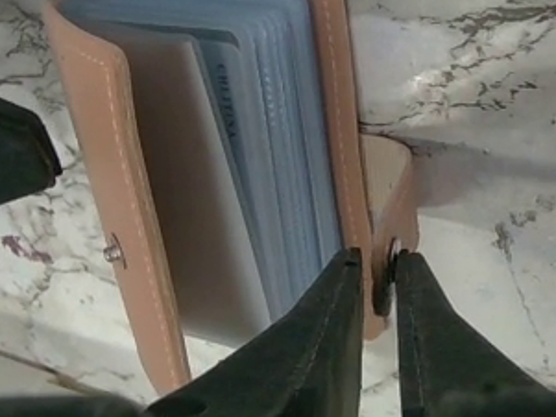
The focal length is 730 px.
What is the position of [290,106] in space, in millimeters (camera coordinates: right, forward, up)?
(3, 160, 23)

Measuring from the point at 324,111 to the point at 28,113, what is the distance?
0.066 metres

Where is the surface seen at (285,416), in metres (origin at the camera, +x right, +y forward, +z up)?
(0.001, 0.072, -0.020)

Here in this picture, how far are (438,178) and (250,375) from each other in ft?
0.334

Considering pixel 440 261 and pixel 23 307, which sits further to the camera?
pixel 23 307

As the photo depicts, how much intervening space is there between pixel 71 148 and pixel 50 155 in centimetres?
7.7

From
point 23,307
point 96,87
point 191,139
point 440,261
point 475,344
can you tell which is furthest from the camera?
point 23,307

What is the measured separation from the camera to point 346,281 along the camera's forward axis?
0.127 metres

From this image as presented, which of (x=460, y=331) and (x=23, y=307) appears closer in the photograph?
(x=460, y=331)

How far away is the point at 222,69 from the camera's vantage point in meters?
0.158

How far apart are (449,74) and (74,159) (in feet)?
0.448

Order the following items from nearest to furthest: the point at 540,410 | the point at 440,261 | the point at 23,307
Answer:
the point at 540,410 < the point at 440,261 < the point at 23,307

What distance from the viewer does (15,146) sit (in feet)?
0.538

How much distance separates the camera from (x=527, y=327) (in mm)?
182

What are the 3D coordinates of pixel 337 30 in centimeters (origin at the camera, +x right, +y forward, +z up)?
(1.4, 16.5, 4.1)

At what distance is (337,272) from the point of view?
132 mm

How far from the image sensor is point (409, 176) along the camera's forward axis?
17.2 cm

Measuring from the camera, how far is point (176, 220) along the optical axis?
0.169 metres

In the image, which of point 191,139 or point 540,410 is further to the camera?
point 191,139

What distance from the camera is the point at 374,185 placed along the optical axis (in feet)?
0.582

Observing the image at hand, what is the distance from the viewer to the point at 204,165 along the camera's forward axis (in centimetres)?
16.2

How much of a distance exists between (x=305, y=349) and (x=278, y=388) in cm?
1.3

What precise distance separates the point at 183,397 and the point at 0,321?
26.8cm
